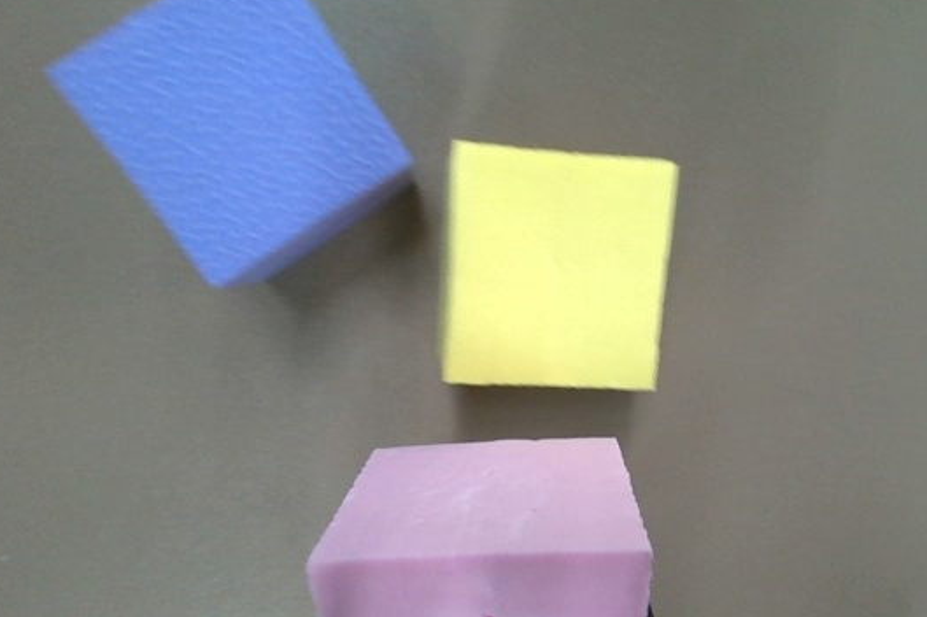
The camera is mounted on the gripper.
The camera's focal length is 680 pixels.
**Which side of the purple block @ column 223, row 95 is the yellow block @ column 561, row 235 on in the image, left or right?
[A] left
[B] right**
B

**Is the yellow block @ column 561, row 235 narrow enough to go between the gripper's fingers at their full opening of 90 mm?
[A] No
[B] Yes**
B

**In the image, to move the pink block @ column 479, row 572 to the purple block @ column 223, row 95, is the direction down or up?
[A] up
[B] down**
A

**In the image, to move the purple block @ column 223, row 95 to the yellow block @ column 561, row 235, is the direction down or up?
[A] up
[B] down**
B

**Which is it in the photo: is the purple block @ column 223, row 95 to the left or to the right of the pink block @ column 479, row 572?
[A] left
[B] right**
A

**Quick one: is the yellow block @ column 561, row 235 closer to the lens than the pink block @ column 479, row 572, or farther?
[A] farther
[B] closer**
A

